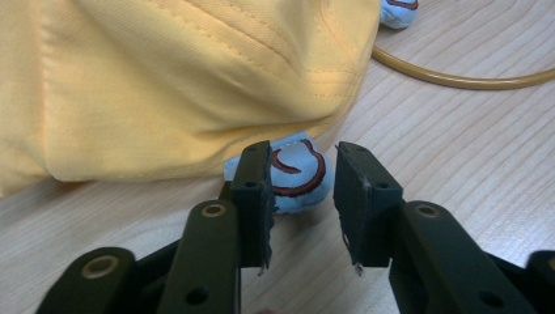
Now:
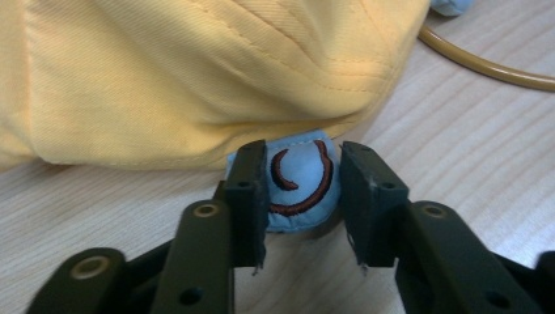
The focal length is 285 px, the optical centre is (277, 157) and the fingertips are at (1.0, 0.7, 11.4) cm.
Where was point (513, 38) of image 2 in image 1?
[434, 46]
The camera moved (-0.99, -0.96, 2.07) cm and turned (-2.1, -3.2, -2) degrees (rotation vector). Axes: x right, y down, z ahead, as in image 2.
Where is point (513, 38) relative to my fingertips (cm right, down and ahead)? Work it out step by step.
Same point in image 1: (434, 46)
Lens distortion: small
With the camera's turn undone = (434, 46) rotated by (2.1, 3.2, 2) degrees = (462, 36)
Shift in x = 462 − 513 = -51 px
Pixels from centre = 462 − 277 = 185 px
Depth = (focal length × move right − pixels from centre × move ahead) / shift = (285 × (-0.99) − 185 × 2.07) / (-51) = (-282.15 − 382.95) / (-51) = -665.1 / (-51) = 13.0 cm
Right of the camera ≈ 10.9 cm
Down from the camera ≈ -5.5 cm
Offset = (right, down, depth) − fingertips = (10.9, -5.5, 13.0) − (1.0, 0.7, 11.4) = (9.9, -6.2, 1.6) cm
Between the fingers? no
